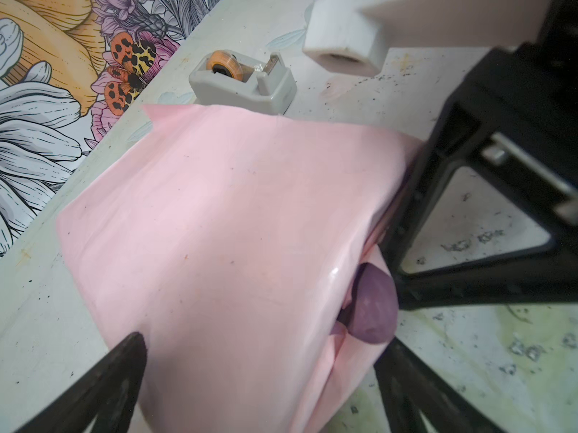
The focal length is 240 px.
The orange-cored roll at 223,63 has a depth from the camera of 24.9 centimetres.
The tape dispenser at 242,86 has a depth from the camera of 25.1 centimetres.
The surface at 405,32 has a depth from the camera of 9.9 centimetres.
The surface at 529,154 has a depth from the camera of 7.1 centimetres.
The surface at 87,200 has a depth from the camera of 18.0 centimetres.
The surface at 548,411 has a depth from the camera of 12.0 centimetres.
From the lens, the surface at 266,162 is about 13.1 centimetres away.
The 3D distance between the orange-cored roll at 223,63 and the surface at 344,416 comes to 29.2 centimetres.
